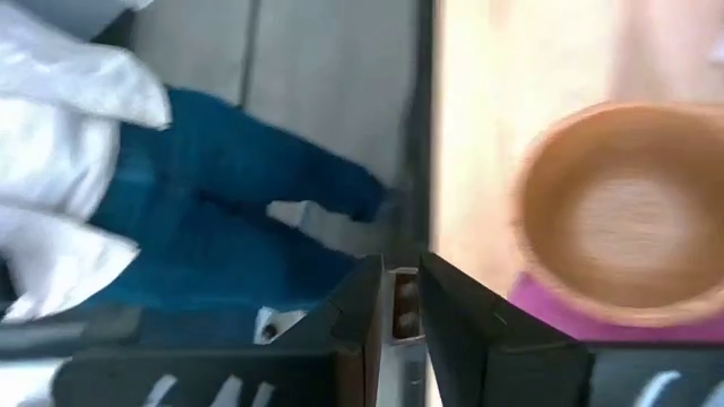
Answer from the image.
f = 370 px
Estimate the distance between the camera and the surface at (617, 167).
0.187 meters
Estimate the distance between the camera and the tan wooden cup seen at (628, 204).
0.192 meters
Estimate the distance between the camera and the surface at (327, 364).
0.035 meters
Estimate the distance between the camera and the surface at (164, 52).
2.641 meters
